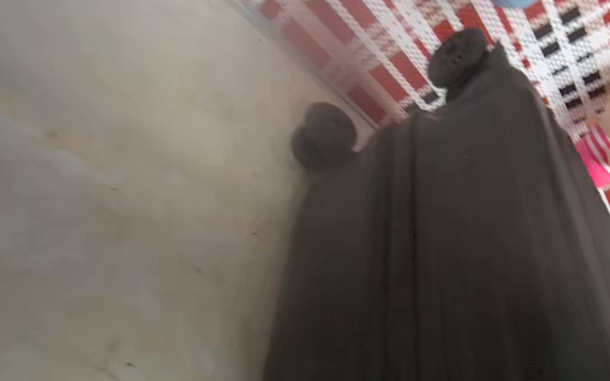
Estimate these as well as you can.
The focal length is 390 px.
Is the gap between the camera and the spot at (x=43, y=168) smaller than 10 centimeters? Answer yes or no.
no
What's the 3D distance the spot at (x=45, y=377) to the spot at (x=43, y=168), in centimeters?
10.0 centimeters
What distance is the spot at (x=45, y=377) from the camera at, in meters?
0.201 meters
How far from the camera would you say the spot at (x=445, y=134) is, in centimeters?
22.4 centimeters
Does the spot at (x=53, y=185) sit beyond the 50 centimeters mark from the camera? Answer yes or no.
no
